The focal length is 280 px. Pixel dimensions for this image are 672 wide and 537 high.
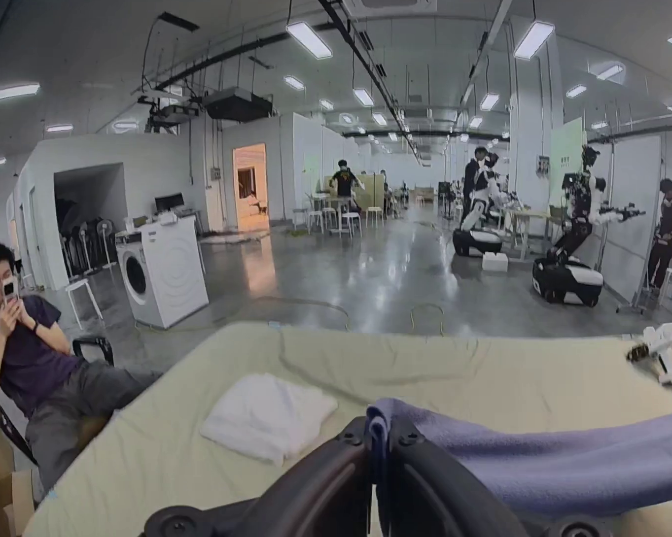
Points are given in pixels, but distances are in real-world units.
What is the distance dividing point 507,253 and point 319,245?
2954 mm

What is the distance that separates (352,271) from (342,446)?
10.484ft

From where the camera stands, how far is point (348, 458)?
0.071m

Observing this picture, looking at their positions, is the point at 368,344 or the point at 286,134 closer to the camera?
the point at 368,344

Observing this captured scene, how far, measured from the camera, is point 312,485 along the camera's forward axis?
0.193 feet

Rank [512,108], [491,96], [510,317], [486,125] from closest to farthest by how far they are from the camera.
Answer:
[510,317]
[512,108]
[491,96]
[486,125]

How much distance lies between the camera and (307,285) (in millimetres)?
2952

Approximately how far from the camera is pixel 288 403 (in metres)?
0.579

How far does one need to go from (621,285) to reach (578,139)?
6.056ft

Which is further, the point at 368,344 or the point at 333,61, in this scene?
the point at 333,61

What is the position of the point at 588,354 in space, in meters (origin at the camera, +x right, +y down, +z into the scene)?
(0.822, 0.265, 0.625)

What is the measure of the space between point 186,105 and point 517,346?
7559 mm

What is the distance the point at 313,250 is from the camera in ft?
14.457

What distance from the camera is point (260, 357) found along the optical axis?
0.833 metres

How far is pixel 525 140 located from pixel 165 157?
7.859 metres

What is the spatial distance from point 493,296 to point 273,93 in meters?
6.929

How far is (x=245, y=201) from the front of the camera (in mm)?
7191

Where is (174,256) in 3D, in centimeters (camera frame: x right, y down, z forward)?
(-134.7, -12.7, 211.2)

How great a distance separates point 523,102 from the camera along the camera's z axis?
4124mm

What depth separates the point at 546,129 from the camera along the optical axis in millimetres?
4044

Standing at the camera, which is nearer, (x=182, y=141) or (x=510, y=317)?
(x=510, y=317)

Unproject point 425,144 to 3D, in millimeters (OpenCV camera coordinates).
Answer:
(2035, -3065, 6158)

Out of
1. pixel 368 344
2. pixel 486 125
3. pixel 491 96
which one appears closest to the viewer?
pixel 368 344
